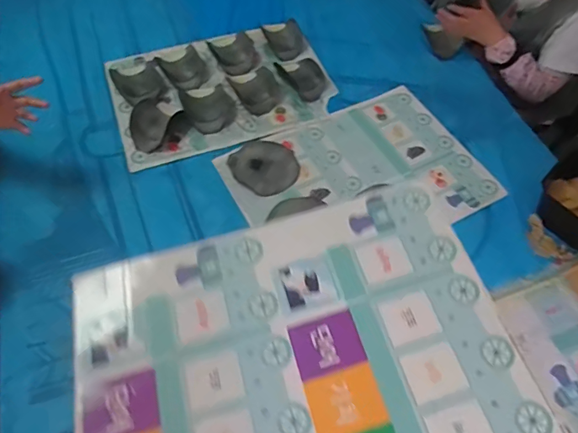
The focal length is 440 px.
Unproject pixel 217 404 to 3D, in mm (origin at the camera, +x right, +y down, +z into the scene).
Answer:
(-87, 230, 539)

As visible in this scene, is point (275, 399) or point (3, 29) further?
point (3, 29)

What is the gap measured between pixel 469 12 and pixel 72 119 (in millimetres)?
1038

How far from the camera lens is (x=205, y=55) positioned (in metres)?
1.22

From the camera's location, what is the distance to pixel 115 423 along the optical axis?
528 mm

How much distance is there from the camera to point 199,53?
3.990 feet

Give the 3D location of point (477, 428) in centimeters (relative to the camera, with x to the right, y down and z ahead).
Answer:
(21.5, 24.1, 49.2)

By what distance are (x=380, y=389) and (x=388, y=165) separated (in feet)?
1.95

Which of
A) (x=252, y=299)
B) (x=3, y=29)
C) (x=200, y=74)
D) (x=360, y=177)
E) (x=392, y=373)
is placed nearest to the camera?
(x=392, y=373)

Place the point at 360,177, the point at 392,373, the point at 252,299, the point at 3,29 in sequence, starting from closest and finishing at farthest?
1. the point at 392,373
2. the point at 252,299
3. the point at 360,177
4. the point at 3,29

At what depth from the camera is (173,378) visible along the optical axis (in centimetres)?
56.0

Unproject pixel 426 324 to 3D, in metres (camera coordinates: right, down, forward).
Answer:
(0.178, 0.140, 0.563)

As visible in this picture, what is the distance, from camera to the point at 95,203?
96.9 cm

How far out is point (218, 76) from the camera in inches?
46.22

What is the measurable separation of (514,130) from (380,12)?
692mm

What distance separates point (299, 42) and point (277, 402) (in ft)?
3.30

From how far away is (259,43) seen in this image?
48.59 inches

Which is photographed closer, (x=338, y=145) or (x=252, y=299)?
(x=252, y=299)

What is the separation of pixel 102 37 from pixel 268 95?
58.9cm

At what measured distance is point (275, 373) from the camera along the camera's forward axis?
0.56 meters

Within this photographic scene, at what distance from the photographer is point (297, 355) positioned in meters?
0.56

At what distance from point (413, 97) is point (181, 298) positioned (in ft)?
2.75

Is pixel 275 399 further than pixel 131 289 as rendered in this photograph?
No
